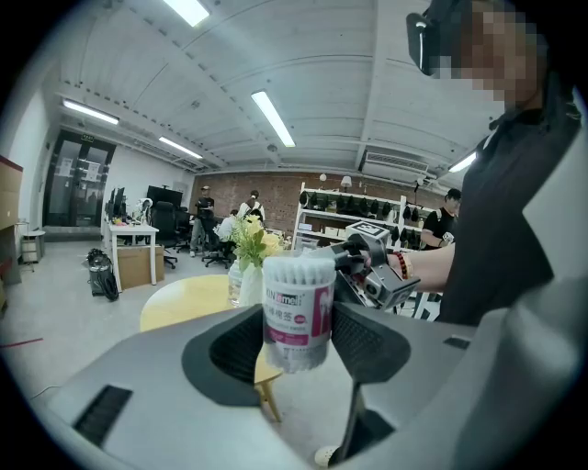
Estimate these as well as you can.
Operator: depth check: the spot at pixel column 179, row 192 vs the spot at pixel column 403, row 187, which is farther
Robot: The spot at pixel column 179, row 192.
Operator: Quick one: the spot at pixel column 210, row 163 nearer the lens than the spot at pixel column 368, row 151?
Robot: No.
Operator: Depth-wise, the spot at pixel column 383, row 144 or the spot at pixel column 401, row 236: which comes first?
Robot: The spot at pixel column 383, row 144.
Operator: distance from camera to the spot at pixel column 234, row 121? I need it in m.
Robot: Approx. 2.11 metres.
Operator: Measure how far the spot at pixel column 401, row 236 and the spot at pixel column 179, row 192 are from each other. I need it in m.
Robot: Approx. 6.50 metres.
Operator: How far is the spot at pixel column 210, row 163 away from the spot at pixel column 368, row 151? I need it in m.
Robot: Approx. 4.80 metres.
Operator: What's the as-the-crow-flies distance from the spot at pixel column 234, row 121 to the spot at pixel column 383, row 144? I need it in m.
Robot: Approx. 2.79 metres.
